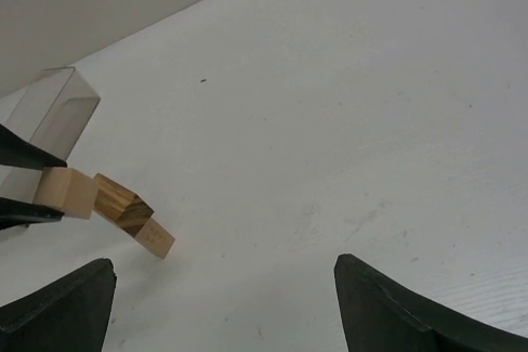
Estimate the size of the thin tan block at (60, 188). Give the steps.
Real size ~ 4.0 cm
Edges: (39, 182), (94, 200)
Apparent size = sqrt((94 - 39)**2 + (200 - 182)**2) = 58 px
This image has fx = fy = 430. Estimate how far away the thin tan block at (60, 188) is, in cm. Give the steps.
Distance = focal length * real size / apparent size = 430 * 4.0 / 58 = 29.7 cm
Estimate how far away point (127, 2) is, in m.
0.660
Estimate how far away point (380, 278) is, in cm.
11.5
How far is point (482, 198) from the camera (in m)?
0.347
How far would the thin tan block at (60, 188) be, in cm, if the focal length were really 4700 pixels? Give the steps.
Distance = focal length * real size / apparent size = 4700 * 4.0 / 58 = 324.1 cm
